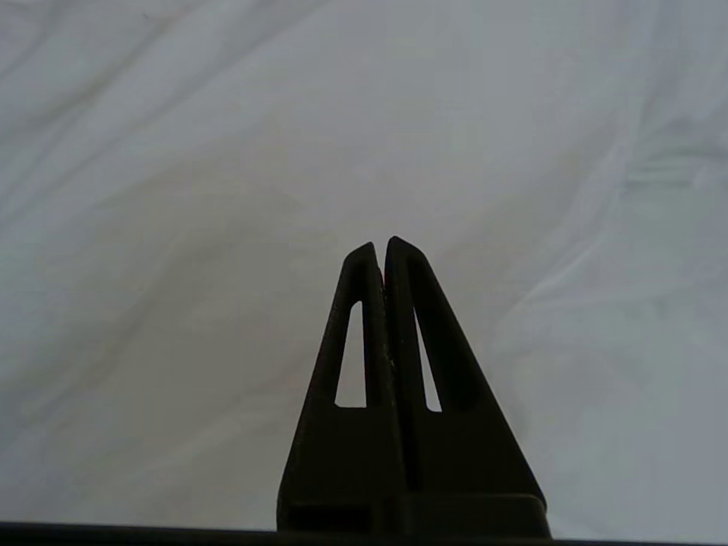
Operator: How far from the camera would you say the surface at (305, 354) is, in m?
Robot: approx. 0.229 m
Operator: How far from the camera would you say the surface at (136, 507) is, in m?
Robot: approx. 0.183 m
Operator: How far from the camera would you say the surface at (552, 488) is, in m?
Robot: approx. 0.294 m
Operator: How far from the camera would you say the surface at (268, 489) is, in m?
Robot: approx. 0.201 m
